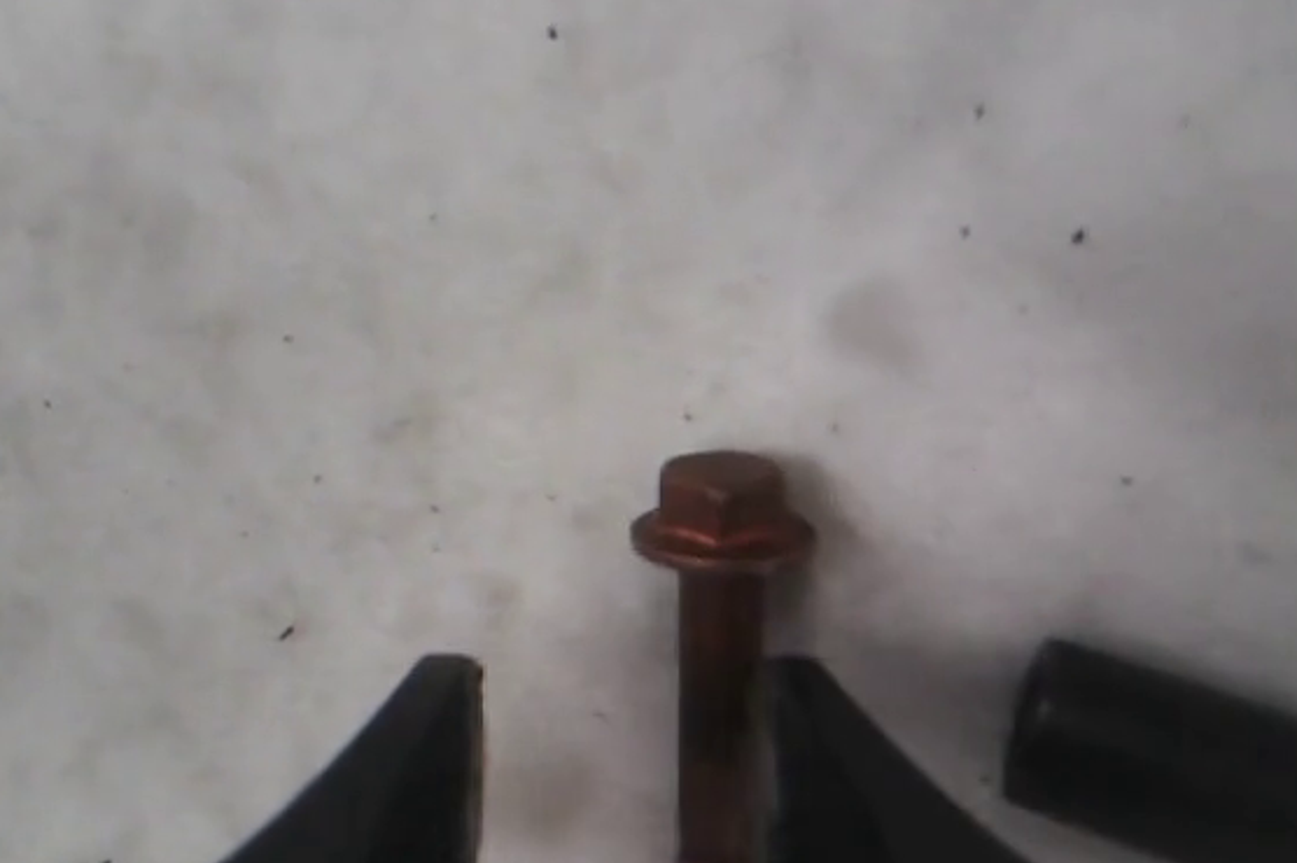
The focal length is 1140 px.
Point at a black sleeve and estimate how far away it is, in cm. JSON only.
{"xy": [1183, 784], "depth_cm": 11.1}
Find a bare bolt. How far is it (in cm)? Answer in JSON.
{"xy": [717, 710], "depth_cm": 12.9}
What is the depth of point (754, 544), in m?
0.123
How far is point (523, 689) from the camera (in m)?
0.149
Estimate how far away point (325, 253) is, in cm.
15.1
